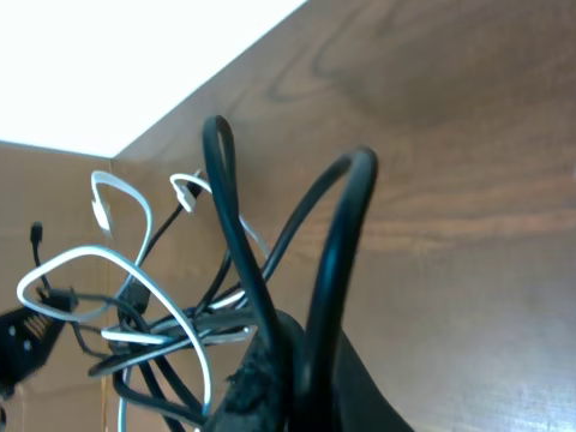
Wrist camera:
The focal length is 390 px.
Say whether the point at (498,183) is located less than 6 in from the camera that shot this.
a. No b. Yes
a
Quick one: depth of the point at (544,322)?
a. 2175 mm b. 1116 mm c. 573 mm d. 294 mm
d
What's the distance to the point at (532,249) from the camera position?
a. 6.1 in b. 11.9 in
b
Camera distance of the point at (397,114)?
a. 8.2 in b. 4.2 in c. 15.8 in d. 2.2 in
c
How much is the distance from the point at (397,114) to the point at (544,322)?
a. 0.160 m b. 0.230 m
b
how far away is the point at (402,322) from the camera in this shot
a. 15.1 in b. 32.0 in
a
